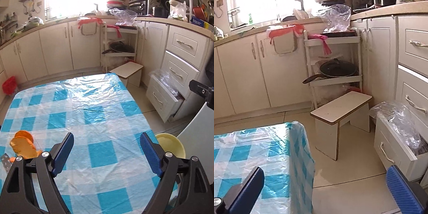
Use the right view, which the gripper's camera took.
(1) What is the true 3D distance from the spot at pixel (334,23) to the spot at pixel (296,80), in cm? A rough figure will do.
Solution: ~56 cm
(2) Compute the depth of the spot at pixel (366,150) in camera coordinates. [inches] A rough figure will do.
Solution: The depth is 36 in.
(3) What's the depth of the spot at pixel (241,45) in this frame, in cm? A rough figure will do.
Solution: About 112 cm.
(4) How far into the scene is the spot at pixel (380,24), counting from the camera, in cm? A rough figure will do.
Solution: It's roughly 69 cm from the lens.
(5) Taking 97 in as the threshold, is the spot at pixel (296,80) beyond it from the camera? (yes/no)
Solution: no
